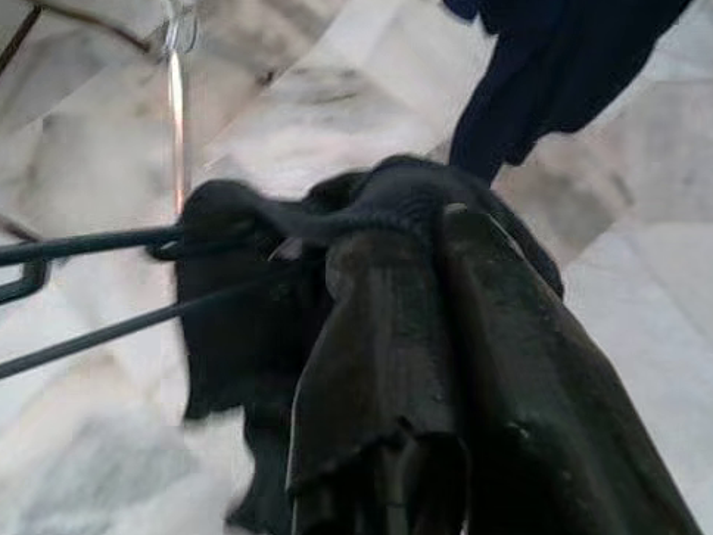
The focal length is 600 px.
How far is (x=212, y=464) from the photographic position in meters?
0.829

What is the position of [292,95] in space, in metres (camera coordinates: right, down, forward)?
(-0.120, -0.323, 1.089)

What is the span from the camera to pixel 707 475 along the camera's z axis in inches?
31.89

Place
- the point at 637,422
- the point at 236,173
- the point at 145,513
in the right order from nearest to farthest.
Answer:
the point at 637,422, the point at 145,513, the point at 236,173

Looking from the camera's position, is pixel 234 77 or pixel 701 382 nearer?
pixel 701 382

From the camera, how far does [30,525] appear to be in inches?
31.58

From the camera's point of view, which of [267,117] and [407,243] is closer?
[407,243]

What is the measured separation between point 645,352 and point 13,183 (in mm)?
1063

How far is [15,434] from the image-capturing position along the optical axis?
85.4 centimetres

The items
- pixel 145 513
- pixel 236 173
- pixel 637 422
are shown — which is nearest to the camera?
pixel 637 422

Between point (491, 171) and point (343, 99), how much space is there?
420 mm

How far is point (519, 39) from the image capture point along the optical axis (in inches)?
21.00

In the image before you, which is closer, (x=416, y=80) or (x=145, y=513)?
(x=145, y=513)

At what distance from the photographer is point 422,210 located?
0.290ft

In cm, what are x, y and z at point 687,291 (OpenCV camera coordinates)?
(50.5, 3.5, 91.2)

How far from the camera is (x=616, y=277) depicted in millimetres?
922

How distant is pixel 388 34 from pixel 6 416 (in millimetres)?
937

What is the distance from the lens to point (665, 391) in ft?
2.797

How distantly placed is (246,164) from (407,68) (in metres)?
0.365

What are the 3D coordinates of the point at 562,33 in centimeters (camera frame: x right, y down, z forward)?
(19.4, -22.1, 54.7)

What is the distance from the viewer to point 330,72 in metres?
1.114

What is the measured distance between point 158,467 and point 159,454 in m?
0.017

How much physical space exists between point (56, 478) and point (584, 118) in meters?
0.845
